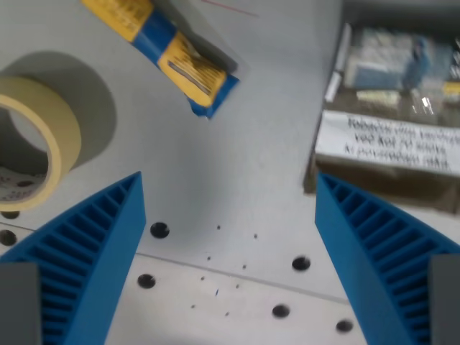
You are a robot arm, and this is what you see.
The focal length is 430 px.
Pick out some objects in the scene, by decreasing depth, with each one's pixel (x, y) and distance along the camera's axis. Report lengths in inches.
cardboard box: [394, 140]; 14.4 in
beige masking tape roll: [52, 118]; 12.8 in
yellow and blue tube: [205, 85]; 12.6 in

